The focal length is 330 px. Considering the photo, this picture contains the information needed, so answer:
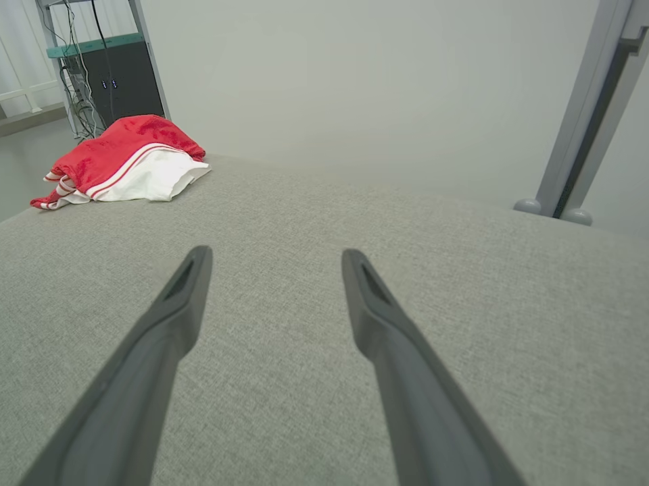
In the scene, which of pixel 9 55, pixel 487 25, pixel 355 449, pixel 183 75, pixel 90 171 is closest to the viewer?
pixel 355 449

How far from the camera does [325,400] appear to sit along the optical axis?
17.6 cm

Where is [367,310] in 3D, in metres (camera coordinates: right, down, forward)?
(0.010, 0.016, 0.083)

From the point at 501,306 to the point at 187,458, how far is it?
8.14 inches

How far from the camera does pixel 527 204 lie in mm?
587

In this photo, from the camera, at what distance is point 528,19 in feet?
1.558

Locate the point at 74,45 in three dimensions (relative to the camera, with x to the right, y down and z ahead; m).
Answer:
(-1.177, -0.942, 1.378)

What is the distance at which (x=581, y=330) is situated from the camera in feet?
0.701

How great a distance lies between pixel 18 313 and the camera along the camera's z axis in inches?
9.08

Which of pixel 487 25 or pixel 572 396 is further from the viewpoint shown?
pixel 487 25

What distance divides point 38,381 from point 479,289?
298mm

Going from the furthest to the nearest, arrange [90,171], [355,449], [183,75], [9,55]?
[9,55] → [183,75] → [90,171] → [355,449]

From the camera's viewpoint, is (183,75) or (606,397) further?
(183,75)

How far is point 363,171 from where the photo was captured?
72.5 centimetres

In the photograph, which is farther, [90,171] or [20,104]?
[20,104]

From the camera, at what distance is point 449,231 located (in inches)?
12.17

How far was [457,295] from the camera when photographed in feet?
0.778

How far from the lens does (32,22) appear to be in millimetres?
1939

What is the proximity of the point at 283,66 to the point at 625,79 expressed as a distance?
22.04 inches

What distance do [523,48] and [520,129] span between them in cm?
11.6

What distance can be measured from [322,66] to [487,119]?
318 mm

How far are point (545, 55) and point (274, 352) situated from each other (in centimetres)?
55.2

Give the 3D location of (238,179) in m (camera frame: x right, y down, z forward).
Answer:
(-0.112, -0.084, 0.421)
